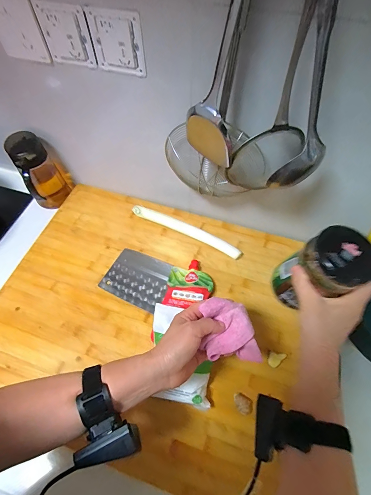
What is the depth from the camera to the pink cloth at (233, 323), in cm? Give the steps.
Edge pixels: (214, 297), (214, 361)
Real size parallel to the image plane ≈ 9.2 cm
Apparent size = 361 − 297 = 64 px
Focal length ≈ 280 px
Depth = focal length × real size / apparent size = 280 × 9.2 / 64 = 40.2 cm
